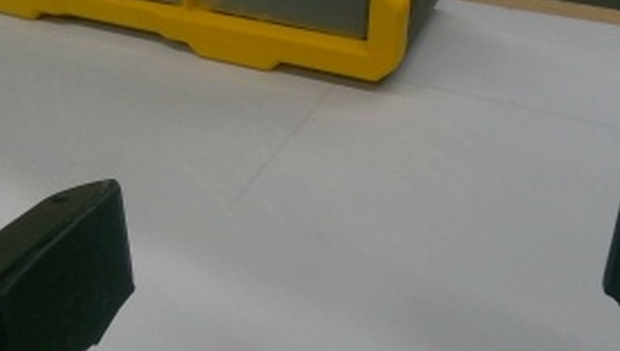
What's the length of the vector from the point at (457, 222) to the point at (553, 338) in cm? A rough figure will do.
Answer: 6cm
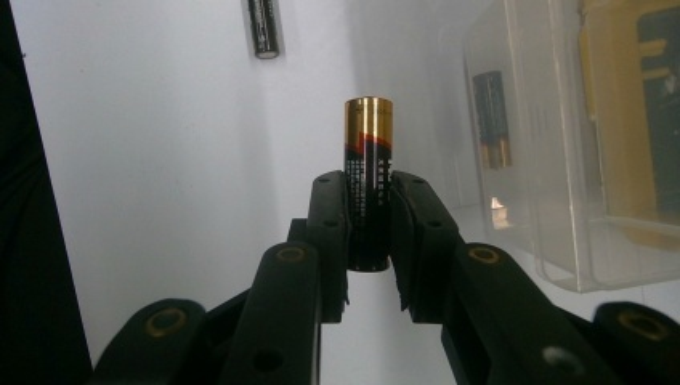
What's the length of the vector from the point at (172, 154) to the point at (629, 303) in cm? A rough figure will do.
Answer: 21cm
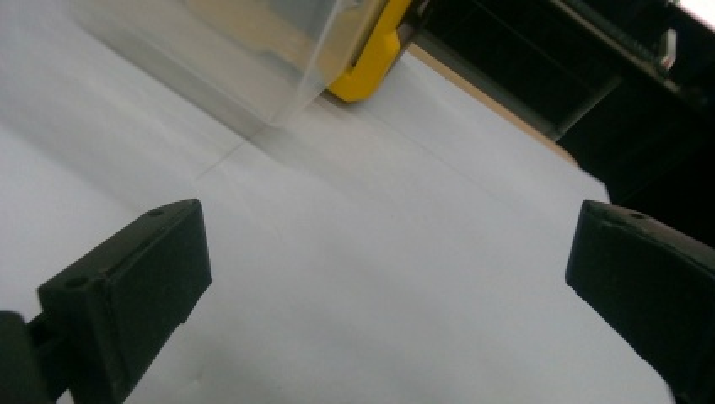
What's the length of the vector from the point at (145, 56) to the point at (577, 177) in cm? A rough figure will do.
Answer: 37cm
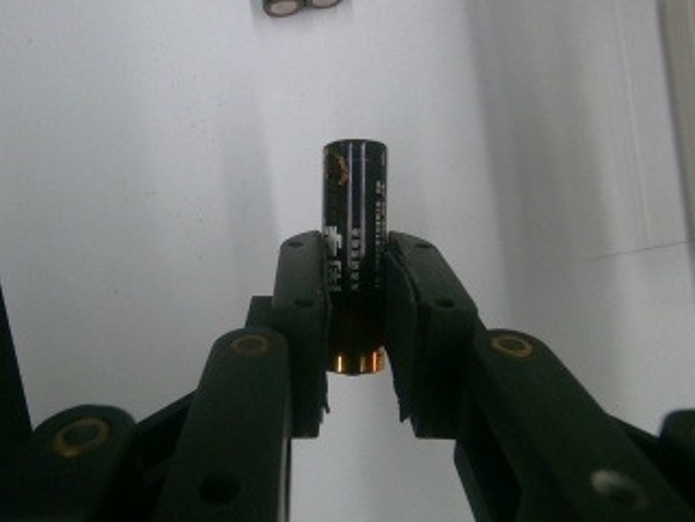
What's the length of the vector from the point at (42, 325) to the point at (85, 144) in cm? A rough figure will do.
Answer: 7cm
